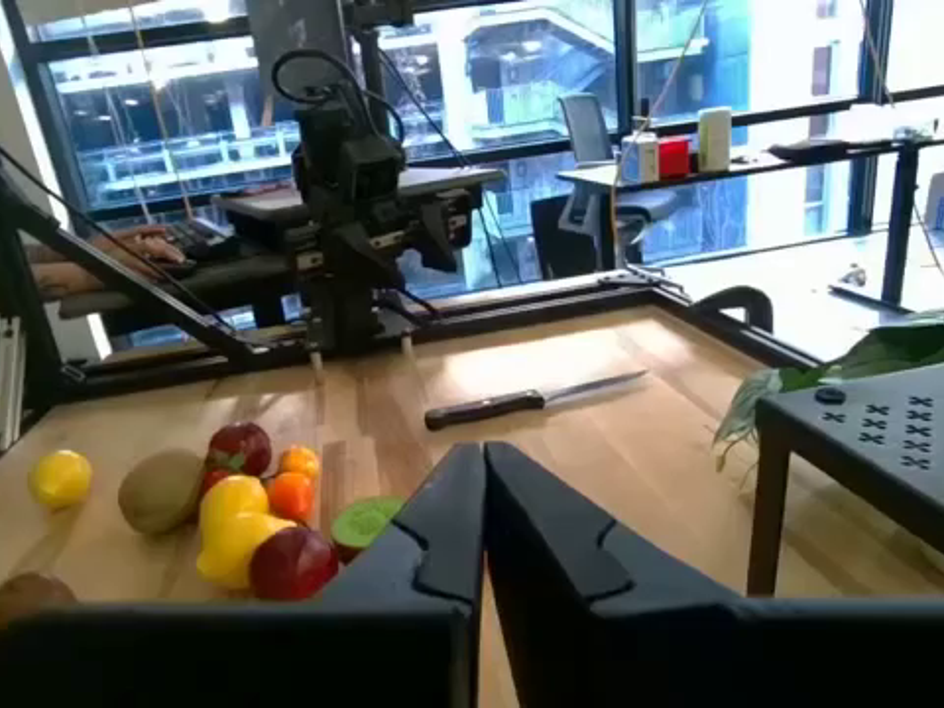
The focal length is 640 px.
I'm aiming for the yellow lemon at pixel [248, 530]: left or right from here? left
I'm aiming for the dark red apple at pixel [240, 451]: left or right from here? left
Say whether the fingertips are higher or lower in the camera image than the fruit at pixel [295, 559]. higher
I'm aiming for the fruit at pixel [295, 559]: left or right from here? left
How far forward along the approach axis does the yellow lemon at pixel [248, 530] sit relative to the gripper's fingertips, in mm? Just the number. 218
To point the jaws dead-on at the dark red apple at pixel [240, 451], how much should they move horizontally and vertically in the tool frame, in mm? 154 to the left, 180 down
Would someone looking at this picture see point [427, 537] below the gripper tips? yes
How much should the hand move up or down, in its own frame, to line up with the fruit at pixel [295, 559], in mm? 164 down
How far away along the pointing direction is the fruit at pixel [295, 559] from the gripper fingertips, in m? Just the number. 0.181
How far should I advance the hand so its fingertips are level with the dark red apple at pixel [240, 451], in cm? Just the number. 32.6
